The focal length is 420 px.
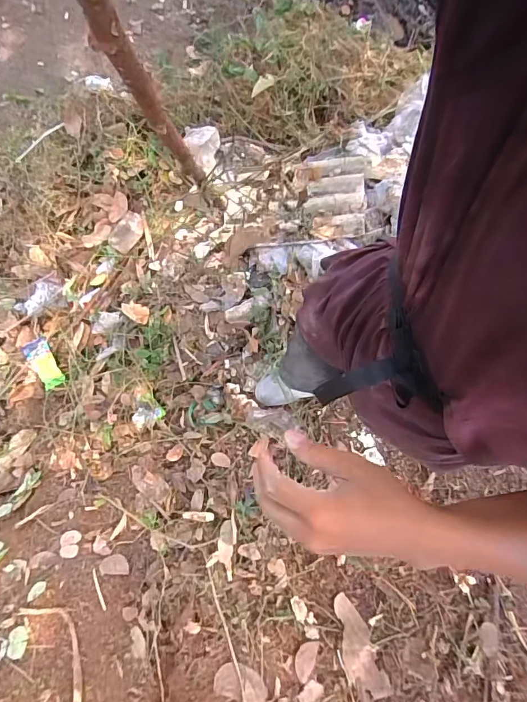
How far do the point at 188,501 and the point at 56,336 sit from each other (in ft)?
2.203

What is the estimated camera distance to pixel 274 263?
129.8cm

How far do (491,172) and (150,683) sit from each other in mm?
1140

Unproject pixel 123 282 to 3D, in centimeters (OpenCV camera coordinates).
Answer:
(-46.0, -23.0, 137.7)

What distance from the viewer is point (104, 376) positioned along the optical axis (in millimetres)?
1296

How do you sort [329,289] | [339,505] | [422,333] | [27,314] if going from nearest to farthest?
[339,505]
[422,333]
[329,289]
[27,314]

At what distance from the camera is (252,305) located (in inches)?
50.91

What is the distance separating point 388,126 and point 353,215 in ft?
1.117

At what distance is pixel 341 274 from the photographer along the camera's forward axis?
61.9cm

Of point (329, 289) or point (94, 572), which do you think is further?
point (94, 572)

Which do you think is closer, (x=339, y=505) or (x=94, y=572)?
(x=339, y=505)

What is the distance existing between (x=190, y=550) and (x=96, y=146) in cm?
126.1

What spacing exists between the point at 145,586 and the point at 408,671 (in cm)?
62.1

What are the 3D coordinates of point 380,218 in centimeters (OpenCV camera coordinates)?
(36.4, -41.9, 128.4)

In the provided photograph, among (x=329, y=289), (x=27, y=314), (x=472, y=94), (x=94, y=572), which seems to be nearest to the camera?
(x=472, y=94)

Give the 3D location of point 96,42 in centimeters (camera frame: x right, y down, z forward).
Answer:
(-10.1, -18.7, 24.3)

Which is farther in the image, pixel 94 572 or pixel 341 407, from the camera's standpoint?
pixel 341 407

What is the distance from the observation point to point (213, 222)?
1361 millimetres

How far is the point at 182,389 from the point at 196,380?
5.1 cm

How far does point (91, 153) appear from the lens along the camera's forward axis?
1.361 meters

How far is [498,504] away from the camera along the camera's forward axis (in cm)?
38.6

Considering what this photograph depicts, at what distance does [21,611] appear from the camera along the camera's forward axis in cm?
104.8

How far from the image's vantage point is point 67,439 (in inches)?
50.43
